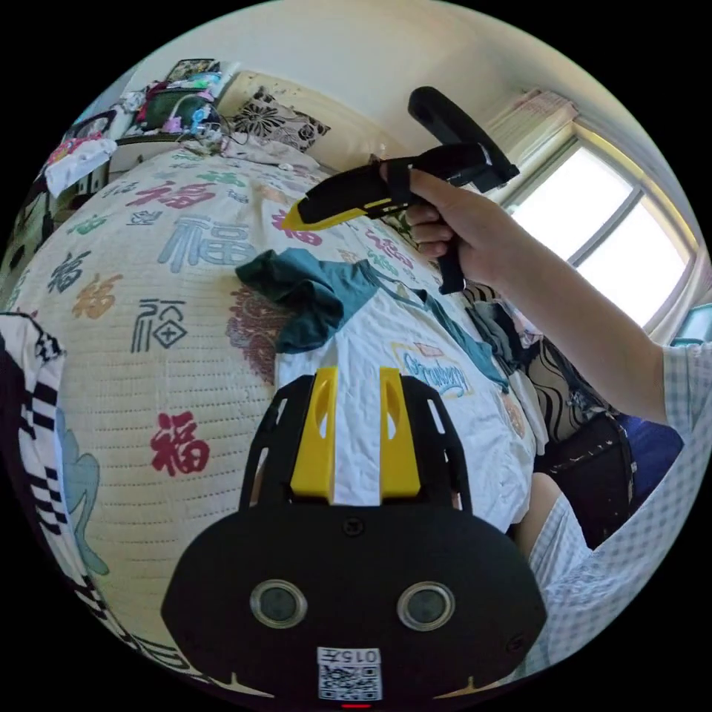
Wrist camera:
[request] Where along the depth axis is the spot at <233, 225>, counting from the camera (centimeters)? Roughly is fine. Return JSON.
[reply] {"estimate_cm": 34}
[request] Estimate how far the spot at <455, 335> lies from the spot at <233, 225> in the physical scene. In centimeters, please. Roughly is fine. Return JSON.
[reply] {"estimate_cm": 67}
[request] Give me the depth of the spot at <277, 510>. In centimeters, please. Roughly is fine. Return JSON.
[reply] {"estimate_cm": 5}
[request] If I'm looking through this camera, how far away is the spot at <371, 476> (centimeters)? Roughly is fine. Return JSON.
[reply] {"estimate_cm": 23}
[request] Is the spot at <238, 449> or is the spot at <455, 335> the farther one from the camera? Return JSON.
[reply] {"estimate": "spot at <455, 335>"}
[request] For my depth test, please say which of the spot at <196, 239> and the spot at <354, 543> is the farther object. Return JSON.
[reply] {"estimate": "spot at <196, 239>"}
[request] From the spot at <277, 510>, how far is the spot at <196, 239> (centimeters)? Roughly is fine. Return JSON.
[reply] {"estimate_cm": 44}
